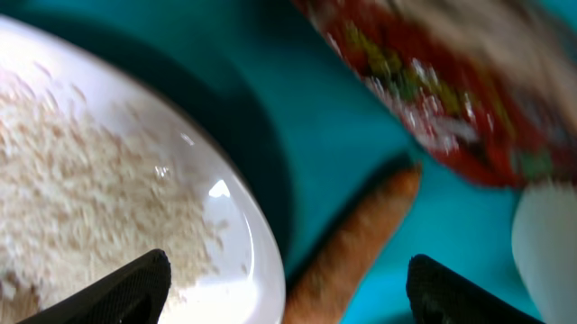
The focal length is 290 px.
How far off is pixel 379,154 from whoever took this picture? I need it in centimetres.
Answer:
Approximately 10.3 centimetres.
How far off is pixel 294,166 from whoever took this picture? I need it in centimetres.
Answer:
Approximately 10.6 centimetres.
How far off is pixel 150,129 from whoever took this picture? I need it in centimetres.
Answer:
Approximately 9.8 centimetres.
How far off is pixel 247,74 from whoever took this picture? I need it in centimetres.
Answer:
Approximately 9.2 centimetres.
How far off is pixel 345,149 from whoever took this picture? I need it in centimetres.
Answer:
Approximately 10.3 centimetres.
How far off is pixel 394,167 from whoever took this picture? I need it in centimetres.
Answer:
Approximately 10.5 centimetres.
